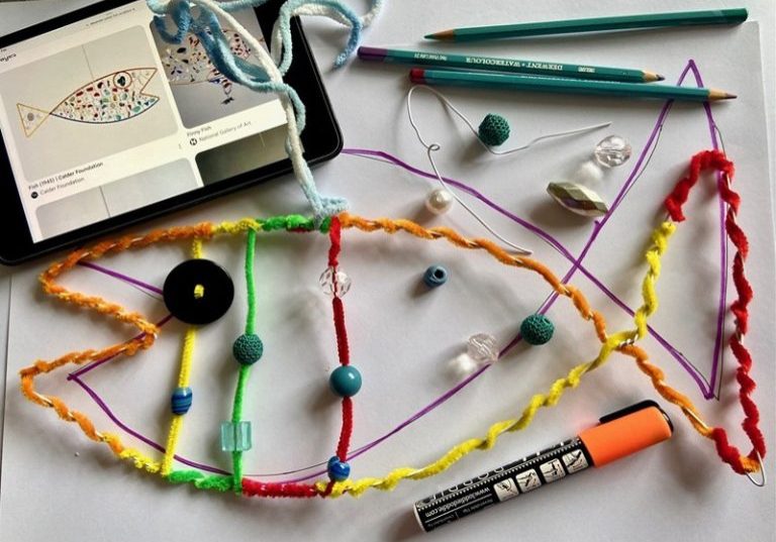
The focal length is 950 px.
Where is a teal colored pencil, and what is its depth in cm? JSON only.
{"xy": [564, 86], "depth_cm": 48.7}
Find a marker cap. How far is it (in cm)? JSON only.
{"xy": [626, 432], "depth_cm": 46.3}
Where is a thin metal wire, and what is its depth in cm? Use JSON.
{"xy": [468, 123], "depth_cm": 49.2}
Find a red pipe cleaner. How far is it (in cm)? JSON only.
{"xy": [738, 305], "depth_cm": 47.3}
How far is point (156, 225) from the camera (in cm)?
49.0
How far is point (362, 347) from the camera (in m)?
0.479
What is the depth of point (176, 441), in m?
0.477
